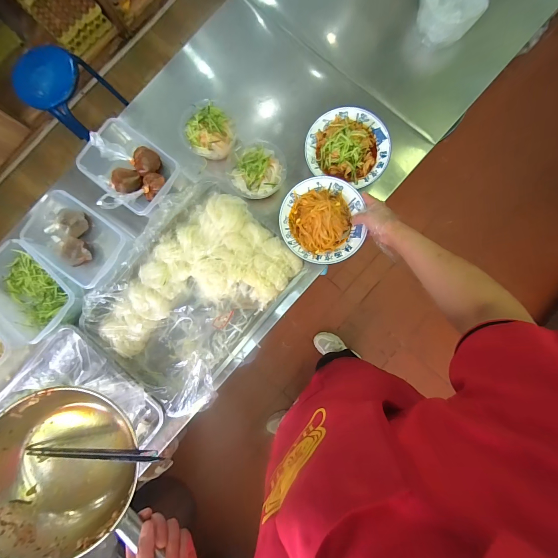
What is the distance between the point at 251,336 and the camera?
2.192 ft

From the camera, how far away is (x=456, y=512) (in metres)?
0.17

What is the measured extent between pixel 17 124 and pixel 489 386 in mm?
2252

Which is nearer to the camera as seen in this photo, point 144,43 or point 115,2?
point 115,2

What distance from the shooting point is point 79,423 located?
0.45 metres

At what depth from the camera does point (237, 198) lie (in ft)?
2.18

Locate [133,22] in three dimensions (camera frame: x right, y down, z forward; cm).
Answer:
(-79.7, -140.4, 159.7)

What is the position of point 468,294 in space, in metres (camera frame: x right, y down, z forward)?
(0.284, 0.023, 0.411)

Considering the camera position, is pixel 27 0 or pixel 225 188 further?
pixel 27 0

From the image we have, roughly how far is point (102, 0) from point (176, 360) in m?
1.94

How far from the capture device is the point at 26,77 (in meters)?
1.20

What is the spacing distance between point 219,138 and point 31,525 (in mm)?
772

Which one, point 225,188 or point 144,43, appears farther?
point 144,43

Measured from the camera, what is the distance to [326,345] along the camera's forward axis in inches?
52.96

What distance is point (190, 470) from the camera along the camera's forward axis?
1.37 metres

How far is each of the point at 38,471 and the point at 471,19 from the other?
4.070ft

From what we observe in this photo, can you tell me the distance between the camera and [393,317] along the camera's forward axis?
1.35m

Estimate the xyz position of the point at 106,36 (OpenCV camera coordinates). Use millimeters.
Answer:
(-921, -1294, 1557)

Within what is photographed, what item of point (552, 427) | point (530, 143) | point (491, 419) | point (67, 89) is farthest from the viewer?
point (530, 143)

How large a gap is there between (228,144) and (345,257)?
1.311 feet

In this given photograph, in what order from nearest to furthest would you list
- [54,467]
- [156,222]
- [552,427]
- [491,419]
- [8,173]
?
1. [552,427]
2. [491,419]
3. [54,467]
4. [156,222]
5. [8,173]

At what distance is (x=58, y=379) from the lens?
2.240ft

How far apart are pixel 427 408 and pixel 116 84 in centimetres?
219.7
